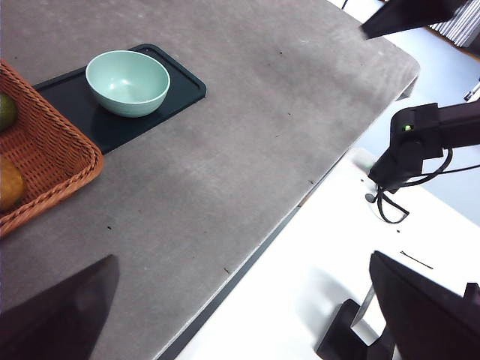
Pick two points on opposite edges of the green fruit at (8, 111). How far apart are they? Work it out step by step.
Physical size ≈ 4.0 cm
Opposite edges: (8, 96), (8, 127)
Apparent size = 127 - 96 = 31 px
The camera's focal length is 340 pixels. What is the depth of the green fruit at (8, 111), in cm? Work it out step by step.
Distance = focal length · physical size / apparent size = 340 · 4.0 / 31 = 43.9 cm
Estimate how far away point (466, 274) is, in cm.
54.1
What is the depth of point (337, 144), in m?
0.651
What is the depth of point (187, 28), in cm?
74.1
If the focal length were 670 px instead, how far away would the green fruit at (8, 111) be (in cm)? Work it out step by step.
Distance = focal length · physical size / apparent size = 670 · 4.0 / 31 = 86.5 cm
